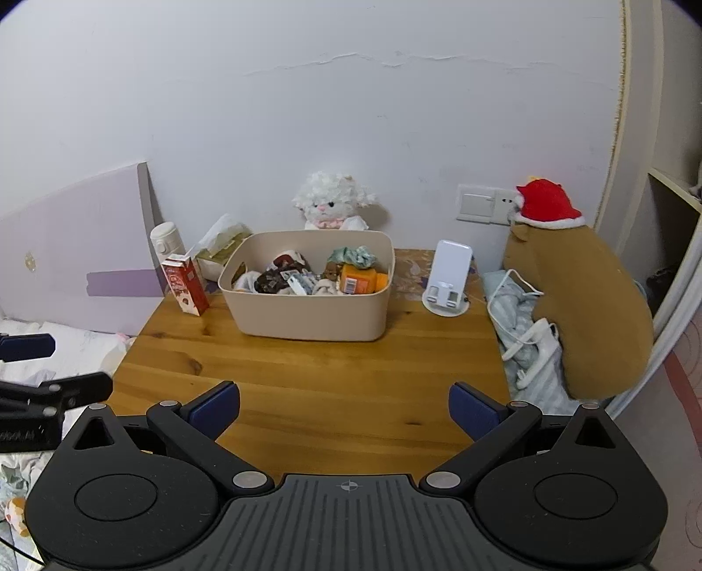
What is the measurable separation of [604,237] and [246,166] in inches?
35.82

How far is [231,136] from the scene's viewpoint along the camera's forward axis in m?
0.633

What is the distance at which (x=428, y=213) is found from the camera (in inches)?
28.39

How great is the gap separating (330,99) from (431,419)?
60.9cm

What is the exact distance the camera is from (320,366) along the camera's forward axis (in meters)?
0.538

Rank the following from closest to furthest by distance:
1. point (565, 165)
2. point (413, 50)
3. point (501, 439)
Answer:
point (501, 439)
point (413, 50)
point (565, 165)

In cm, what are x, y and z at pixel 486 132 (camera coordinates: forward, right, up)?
(57.2, 27.9, 36.5)

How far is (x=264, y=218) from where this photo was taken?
2.541ft

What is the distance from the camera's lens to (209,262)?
0.689m

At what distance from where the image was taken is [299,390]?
0.504 m

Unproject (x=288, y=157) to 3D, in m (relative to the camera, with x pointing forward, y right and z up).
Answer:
(0.665, -0.137, 0.334)

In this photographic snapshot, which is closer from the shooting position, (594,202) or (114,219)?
(594,202)

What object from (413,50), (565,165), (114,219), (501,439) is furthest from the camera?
(114,219)

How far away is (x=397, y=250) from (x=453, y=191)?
0.197 meters

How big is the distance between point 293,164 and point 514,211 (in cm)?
50.9

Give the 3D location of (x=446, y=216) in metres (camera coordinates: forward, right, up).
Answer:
(0.720, 0.219, 0.215)

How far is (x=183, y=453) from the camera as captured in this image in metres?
0.066

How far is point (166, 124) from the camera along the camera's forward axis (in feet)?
1.989

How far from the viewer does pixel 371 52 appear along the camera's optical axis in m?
0.491

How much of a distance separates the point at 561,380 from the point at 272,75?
83.0 cm

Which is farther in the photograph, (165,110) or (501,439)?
(165,110)

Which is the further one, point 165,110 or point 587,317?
point 165,110

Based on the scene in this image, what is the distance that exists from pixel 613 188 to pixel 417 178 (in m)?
0.497
